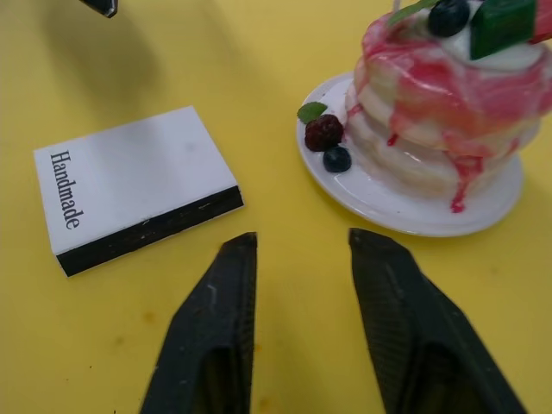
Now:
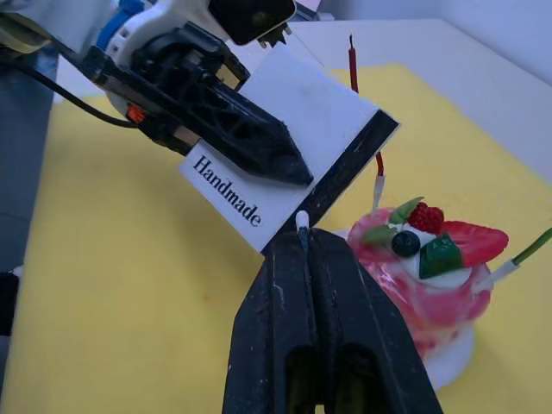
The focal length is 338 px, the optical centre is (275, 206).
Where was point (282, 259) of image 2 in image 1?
on the gripper
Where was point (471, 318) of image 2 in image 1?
[542, 112]
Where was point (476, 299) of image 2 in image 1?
[549, 86]
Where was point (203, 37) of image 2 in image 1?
out of view
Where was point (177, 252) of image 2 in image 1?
[144, 106]
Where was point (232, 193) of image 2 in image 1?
out of view
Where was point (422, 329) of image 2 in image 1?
[471, 134]
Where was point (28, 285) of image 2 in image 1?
out of view
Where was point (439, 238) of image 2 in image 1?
[498, 3]
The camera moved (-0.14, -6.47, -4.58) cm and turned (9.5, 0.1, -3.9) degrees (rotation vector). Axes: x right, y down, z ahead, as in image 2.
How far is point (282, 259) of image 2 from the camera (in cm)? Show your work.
In image 1: it moves with the camera, so can't triangulate
Estimated depth ≈ 7.5 cm
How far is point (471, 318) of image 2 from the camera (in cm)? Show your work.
In image 1: (542, 112)
Lens distortion: too large to triangulate
Estimated depth ≈ 17.2 cm
